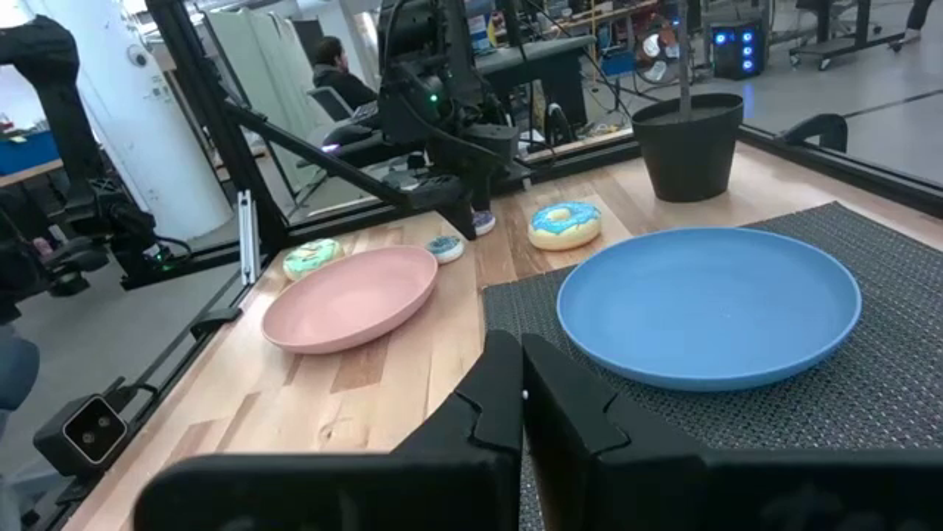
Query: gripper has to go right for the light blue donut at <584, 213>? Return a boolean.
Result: True
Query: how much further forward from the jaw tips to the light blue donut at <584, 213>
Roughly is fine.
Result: Approximately 17in.
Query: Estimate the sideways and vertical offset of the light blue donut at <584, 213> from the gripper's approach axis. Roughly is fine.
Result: Right: 4in, then down: 3in.
